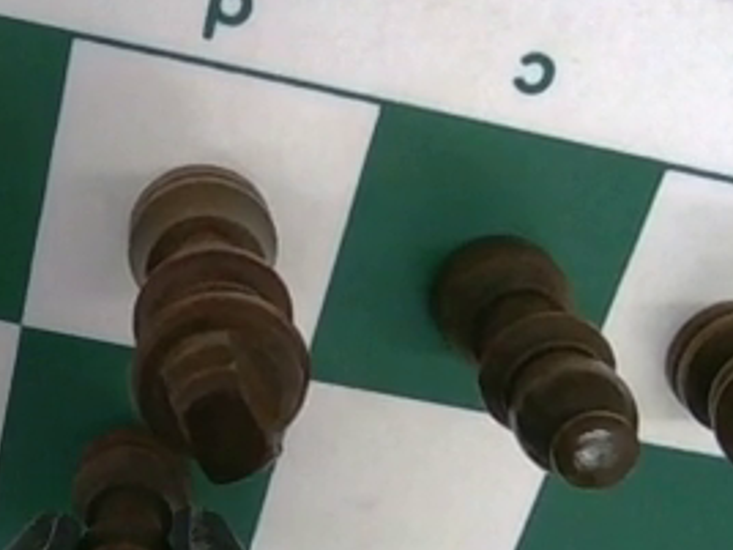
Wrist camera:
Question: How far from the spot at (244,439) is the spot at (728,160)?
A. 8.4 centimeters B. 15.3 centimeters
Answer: A

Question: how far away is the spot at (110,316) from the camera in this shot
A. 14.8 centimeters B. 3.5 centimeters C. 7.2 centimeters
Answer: A

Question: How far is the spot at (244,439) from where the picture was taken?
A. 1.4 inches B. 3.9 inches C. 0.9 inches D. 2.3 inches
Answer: B

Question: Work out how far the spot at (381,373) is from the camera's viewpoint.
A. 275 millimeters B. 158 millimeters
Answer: B

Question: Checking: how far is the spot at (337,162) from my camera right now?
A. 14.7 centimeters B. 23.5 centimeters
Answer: A

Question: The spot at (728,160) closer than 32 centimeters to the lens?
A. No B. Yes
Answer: B

